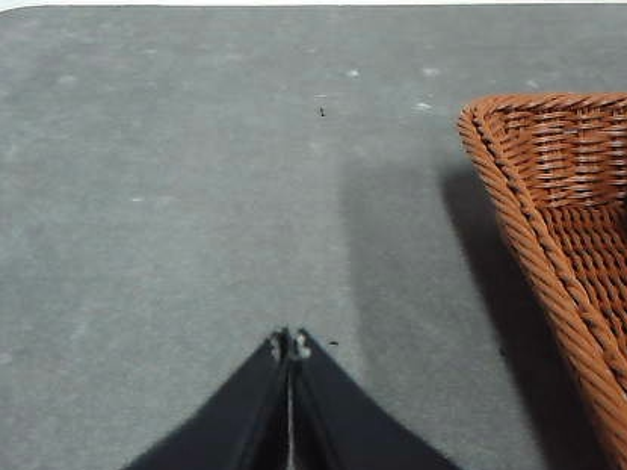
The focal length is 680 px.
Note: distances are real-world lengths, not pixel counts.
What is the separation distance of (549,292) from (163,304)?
0.568ft

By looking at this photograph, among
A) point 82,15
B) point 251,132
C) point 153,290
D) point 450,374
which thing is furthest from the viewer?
point 82,15

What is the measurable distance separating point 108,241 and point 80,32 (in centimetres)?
38.1

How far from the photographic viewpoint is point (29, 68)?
57.8cm

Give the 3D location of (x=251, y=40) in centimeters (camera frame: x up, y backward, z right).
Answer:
(18.6, -64.8, -5.9)

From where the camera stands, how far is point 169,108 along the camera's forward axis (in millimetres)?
511

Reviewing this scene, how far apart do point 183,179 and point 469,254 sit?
0.179 metres

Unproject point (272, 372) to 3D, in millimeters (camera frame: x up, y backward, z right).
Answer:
(-22, -110, -7)

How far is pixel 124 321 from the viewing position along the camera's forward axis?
0.313m

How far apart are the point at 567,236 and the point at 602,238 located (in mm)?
17

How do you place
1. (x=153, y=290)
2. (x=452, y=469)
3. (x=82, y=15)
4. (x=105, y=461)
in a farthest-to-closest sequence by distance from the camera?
(x=82, y=15), (x=153, y=290), (x=105, y=461), (x=452, y=469)

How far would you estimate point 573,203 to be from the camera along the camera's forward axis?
0.384 meters

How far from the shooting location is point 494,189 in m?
0.298

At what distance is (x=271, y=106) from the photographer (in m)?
0.517

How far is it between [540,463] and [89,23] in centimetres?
61.1

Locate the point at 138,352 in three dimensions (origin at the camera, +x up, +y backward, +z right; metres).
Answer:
(-0.051, -0.297, -0.076)

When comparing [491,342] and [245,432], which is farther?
[491,342]

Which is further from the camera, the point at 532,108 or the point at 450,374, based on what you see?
the point at 532,108

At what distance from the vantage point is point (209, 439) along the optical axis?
0.089m

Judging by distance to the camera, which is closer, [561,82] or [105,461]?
[105,461]

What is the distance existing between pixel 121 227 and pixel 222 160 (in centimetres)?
9.3

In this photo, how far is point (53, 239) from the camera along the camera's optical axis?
1.199 ft

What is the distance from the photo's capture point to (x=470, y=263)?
0.354m
